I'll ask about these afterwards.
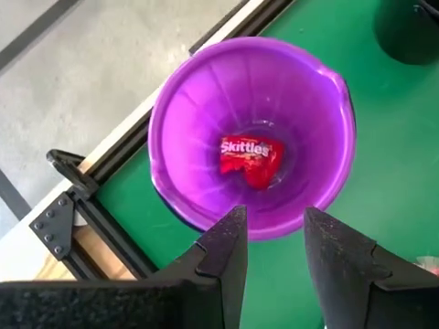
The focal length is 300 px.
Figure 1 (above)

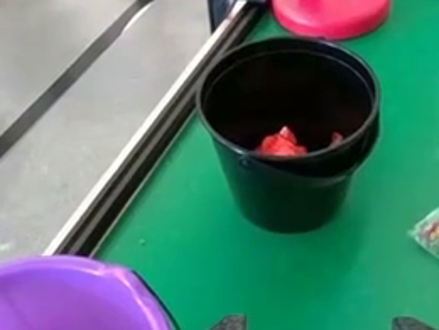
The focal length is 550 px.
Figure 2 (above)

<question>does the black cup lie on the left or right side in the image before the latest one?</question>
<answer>right</answer>
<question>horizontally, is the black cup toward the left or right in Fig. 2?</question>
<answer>right</answer>
